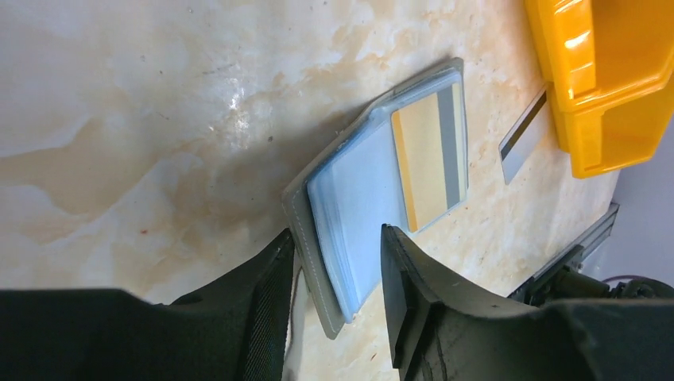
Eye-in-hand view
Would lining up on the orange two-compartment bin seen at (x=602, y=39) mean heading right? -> yes
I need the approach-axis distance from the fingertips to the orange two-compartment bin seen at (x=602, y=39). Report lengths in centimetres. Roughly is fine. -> 21 cm
